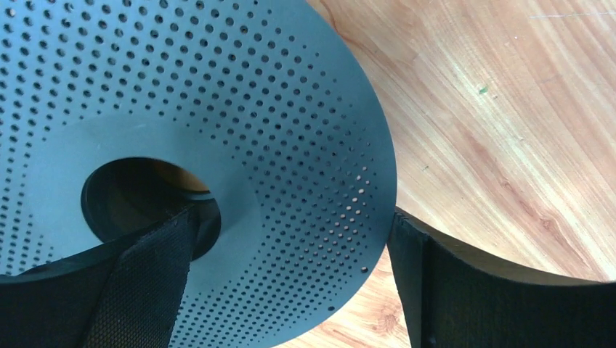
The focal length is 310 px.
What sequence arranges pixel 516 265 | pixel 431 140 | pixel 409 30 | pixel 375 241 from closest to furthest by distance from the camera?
pixel 516 265 < pixel 375 241 < pixel 409 30 < pixel 431 140

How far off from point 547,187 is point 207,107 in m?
0.225

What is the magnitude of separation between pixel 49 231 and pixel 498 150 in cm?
23.8

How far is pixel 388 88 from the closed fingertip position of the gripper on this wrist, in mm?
87

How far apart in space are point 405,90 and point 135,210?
0.503ft

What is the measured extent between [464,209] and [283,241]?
0.146 m

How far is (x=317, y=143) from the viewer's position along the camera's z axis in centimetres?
11.5

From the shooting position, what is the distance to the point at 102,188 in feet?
0.429

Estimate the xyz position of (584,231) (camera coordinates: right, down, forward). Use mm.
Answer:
(209, 45, 231)

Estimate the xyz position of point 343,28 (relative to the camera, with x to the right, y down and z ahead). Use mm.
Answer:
(19, -72, 156)

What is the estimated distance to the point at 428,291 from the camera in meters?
0.096

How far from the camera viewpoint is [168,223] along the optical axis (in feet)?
0.375

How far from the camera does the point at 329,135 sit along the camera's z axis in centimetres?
11.5

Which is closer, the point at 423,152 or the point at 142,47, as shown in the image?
the point at 142,47

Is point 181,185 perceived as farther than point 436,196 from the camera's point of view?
No

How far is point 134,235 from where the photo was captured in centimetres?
10.2

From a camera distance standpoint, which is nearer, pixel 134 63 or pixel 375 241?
pixel 134 63

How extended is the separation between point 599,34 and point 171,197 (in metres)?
0.244

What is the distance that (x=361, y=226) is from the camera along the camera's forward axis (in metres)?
0.131

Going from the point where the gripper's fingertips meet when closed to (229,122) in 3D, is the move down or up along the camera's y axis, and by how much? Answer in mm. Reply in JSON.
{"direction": "up", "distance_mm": 37}

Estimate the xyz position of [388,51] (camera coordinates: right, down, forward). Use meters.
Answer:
(0.044, -0.063, 0.162)

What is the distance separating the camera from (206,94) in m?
0.106

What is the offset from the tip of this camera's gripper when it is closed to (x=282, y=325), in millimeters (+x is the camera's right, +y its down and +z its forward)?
(-5, 55, 2)

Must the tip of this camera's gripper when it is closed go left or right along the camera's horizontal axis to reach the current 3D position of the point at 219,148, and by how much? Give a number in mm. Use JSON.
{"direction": "left", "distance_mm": 26}

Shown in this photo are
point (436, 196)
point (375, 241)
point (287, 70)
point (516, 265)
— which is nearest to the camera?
point (516, 265)

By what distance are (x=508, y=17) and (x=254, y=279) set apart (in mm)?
179

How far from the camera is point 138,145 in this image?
112 mm
